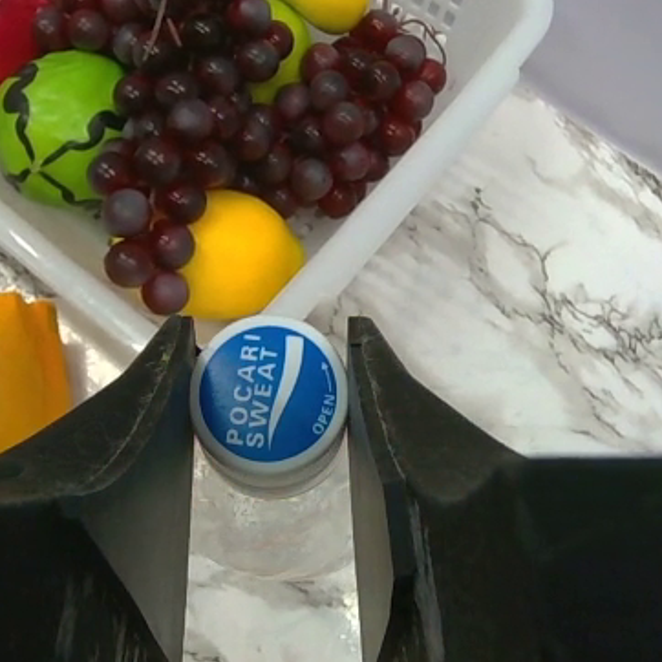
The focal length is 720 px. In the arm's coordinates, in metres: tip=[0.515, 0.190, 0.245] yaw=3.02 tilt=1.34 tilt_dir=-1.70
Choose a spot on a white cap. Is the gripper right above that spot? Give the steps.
White cap: pixel (269, 384)
Where the gripper would land: (279, 489)
Offset right in the image ≈ -0.001 m
Offset up in the image ≈ -0.017 m (measured in the arm's xy plane; from this camera angle, the point appears above the landing spot)
Image right, in the arm's axes = (cos(yaw), sin(yaw)) = (cos(3.02), sin(3.02)) = (-0.993, 0.121)
Image up, in the arm's axes = (-sin(yaw), cos(yaw)) = (-0.121, -0.993)
Move = offset right × image right + offset up × image up = -0.001 × (-0.993, 0.121) + (-0.017) × (-0.121, -0.993) = (0.003, 0.017) m
Target = tip + move = (0.515, 0.190) + (0.003, 0.017) = (0.518, 0.207) m
Distance to move = √(0.003² + 0.017²) = 0.017 m
Lined up (within 0.02 m)? 0.017 < 0.02, so yes
